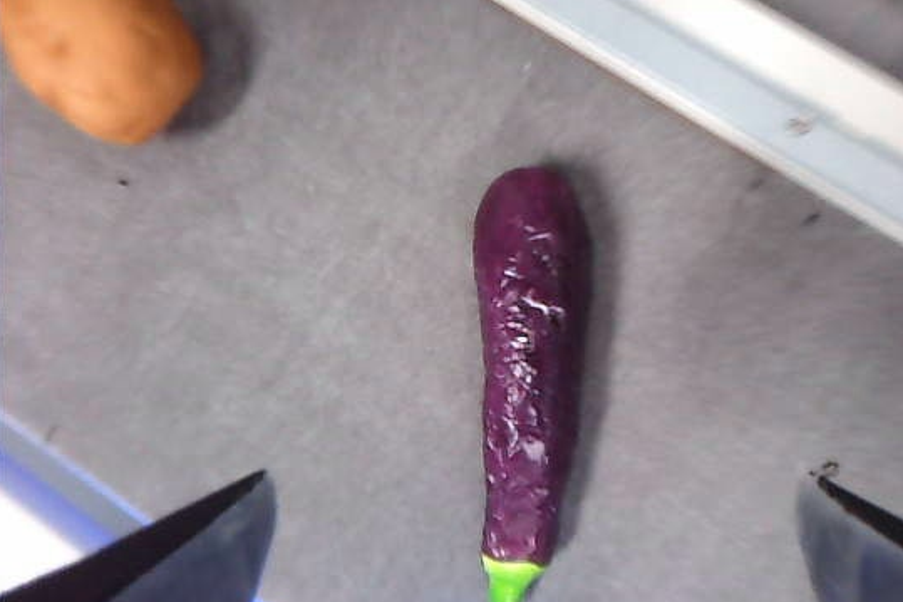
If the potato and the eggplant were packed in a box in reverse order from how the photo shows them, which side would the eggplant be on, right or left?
left
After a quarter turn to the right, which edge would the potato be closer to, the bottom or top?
top
